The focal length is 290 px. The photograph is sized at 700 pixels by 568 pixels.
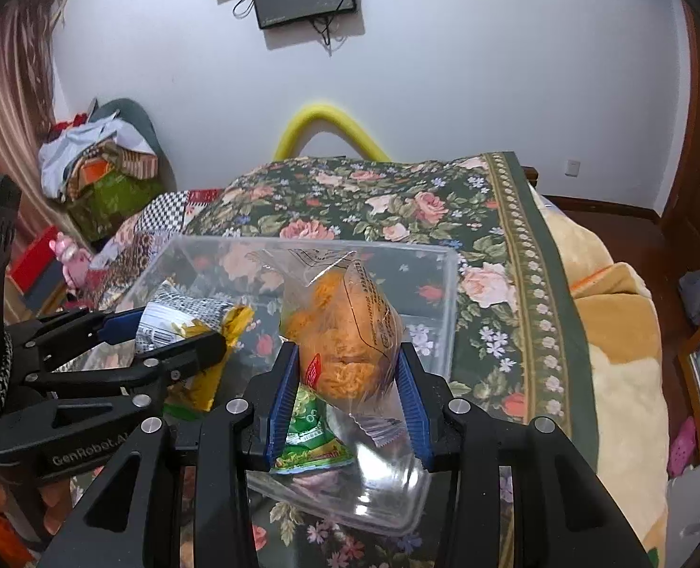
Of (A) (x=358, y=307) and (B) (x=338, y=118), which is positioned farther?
(B) (x=338, y=118)

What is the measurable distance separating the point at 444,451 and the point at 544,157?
4.981 feet

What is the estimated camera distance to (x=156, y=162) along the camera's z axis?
1105 millimetres

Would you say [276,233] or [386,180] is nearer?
[276,233]

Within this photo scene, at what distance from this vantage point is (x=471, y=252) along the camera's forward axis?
10.99 inches

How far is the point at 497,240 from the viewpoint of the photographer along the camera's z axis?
287 millimetres

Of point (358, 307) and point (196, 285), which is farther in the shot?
point (196, 285)

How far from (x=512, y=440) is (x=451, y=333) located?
2.98 inches

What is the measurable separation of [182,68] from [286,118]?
60.4 cm

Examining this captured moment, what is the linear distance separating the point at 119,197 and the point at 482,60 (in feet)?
5.67

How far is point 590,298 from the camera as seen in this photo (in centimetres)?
20.1

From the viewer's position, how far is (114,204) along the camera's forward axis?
102.0 cm

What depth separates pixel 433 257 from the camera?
0.575ft

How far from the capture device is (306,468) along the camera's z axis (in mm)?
150

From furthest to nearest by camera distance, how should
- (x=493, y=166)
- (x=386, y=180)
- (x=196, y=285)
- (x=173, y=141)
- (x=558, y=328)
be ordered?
(x=173, y=141) → (x=386, y=180) → (x=493, y=166) → (x=196, y=285) → (x=558, y=328)

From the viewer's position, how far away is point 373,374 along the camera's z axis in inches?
3.72

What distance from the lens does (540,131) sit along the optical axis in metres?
1.00

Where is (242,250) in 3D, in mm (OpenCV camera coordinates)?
(-87, -27, 224)

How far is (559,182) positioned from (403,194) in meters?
1.33

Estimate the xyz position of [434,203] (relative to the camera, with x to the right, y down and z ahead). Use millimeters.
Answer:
(112, -107, 368)

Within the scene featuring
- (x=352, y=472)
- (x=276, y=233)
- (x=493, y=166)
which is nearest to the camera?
(x=352, y=472)

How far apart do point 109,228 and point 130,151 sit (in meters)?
0.39

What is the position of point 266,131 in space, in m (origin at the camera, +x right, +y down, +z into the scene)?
(-0.375, -0.695, 1.163)
